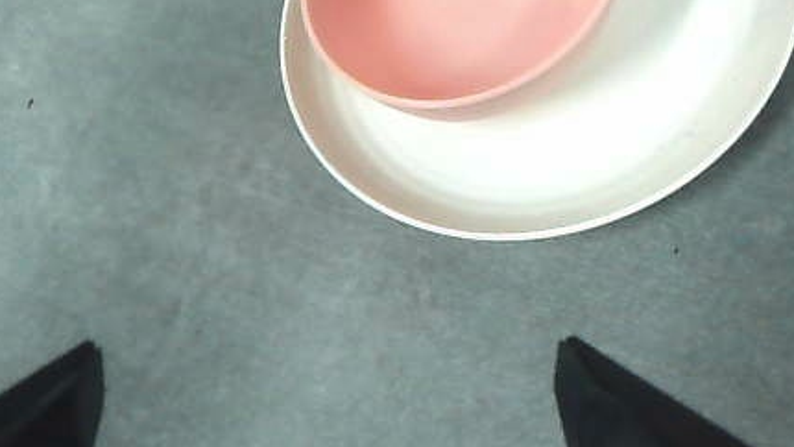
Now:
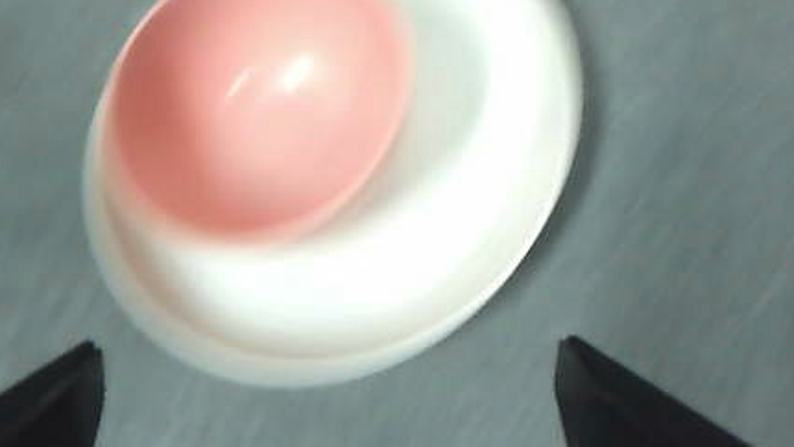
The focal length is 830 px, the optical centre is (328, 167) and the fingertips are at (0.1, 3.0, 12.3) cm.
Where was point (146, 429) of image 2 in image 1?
[325, 279]
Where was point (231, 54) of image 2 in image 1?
out of view
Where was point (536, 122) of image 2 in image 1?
[755, 9]
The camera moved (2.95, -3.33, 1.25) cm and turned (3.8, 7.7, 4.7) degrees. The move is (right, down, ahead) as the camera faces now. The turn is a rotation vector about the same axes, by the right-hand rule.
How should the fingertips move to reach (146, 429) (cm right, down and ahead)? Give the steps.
Same point in image 1: (325, 279)
Lens distortion: small
Corrected for the turn = (325, 279) rotated by (-3.8, -7.7, -4.7) degrees = (224, 341)
Disparity in y = 341 - 429 = -88 px
Pixels from centre = 341 - 167 = 174 px
Depth = (focal length * move down - pixels from centre * move ahead) / disparity = (830 * (-3.33) - 174 * 1.25) / (-88) = (-2763.9 - 217.5) / (-88) = -2981.4 / (-88) = 33.9 cm
Right of the camera = (x - centre x) * depth / focal length = (146 - 328) * 33.9 / 830 = -7.4 cm
Down from the camera = (y - centre y) * depth / focal length = (429 - 167) * 33.9 / 830 = 10.7 cm
Offset = (right, down, depth) - fingertips = (-7.4, 10.7, 33.9) - (0.1, 3.0, 12.3) = (-7.5, 7.7, 21.6) cm
Between the fingers? no
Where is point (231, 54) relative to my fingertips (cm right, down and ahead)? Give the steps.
Same point in image 1: out of view, so can't triangulate
Depth ≈ 37.4 cm
Right of the camera = (x - centre x) * depth / focal length = (231 - 328) * 37.4 / 830 = -4.4 cm
Down from the camera = (y - centre y) * depth / focal length = (54 - 167) * 37.4 / 830 = -5.1 cm
Offset = (right, down, depth) - fingertips = (-4.4, -5.1, 37.4) - (0.1, 3.0, 12.3) = (-4.5, -8.1, 25.1) cm
Between the fingers? no
